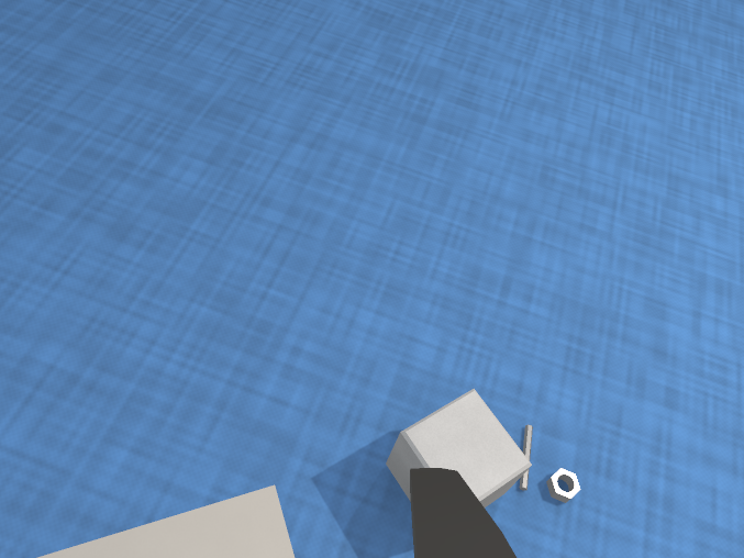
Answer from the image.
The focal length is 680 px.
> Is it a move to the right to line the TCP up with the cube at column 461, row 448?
yes
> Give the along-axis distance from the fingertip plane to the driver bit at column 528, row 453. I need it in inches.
6.6
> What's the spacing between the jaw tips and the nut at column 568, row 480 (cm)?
24.9
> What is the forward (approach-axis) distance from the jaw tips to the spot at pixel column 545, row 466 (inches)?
6.5
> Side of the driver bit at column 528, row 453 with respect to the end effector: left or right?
right
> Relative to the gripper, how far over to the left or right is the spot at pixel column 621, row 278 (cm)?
18.9 right
